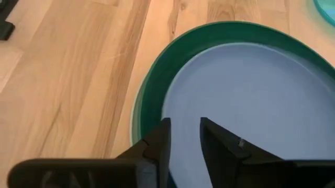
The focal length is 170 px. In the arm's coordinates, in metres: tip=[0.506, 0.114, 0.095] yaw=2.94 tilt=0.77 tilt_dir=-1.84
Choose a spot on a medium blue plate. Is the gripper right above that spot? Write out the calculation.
Medium blue plate: pixel (251, 99)
Going straight down, the gripper lands at: (171, 143)
Gap right in the picture ≈ 0.100 m
Gap up in the picture ≈ 0.053 m
Picture right, in the arm's axes = (cos(yaw), sin(yaw)) = (cos(2.94), sin(2.94)) = (-0.980, 0.200)
Picture up, in the arm's axes = (-sin(yaw), cos(yaw)) = (-0.200, -0.980)
Move = gap right × picture right + gap up × picture up = 0.100 × (-0.980, 0.200) + 0.053 × (-0.200, -0.980) = (-0.109, -0.032) m
New position = tip + move = (0.506, 0.114) + (-0.109, -0.032) = (0.397, 0.082) m
Distance to move = √((-0.109)² + (-0.032)²) = 0.114 m
Lined up (within 0.02 m)? 0.114 ≥ 0.02, so no
